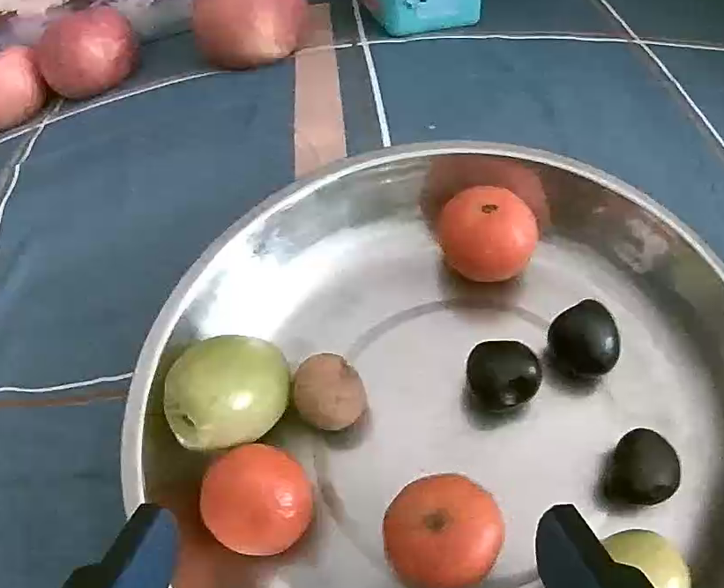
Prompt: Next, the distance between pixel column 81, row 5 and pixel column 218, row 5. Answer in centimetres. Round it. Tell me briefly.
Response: Estimated: 16 cm.

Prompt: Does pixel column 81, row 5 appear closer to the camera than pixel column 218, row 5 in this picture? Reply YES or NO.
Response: NO

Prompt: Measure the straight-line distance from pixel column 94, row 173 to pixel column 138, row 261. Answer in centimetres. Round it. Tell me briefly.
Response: Best guess: 9 cm.

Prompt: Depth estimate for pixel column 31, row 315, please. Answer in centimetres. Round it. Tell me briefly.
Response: Roughly 24 cm.

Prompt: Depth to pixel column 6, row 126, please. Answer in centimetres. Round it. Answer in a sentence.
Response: It's roughly 34 cm from the lens.

